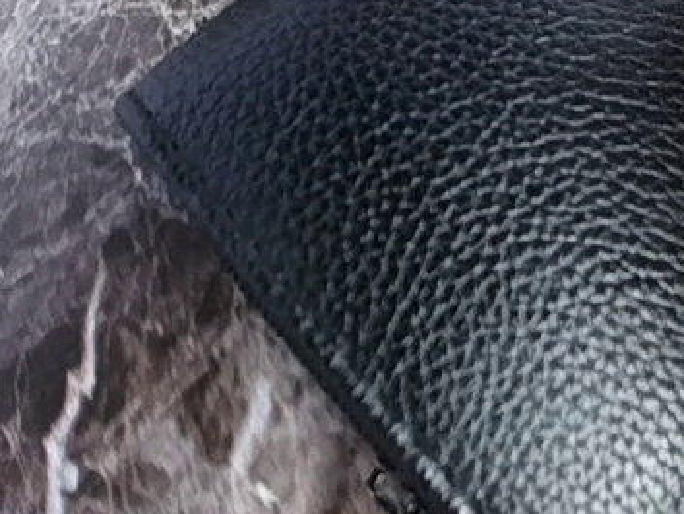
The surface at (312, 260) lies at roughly 7.8 cm from the camera.
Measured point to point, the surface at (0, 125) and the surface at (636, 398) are 12.2 cm apart.
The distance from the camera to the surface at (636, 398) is 7.1 cm.
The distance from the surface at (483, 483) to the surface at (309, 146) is 4.5 cm.
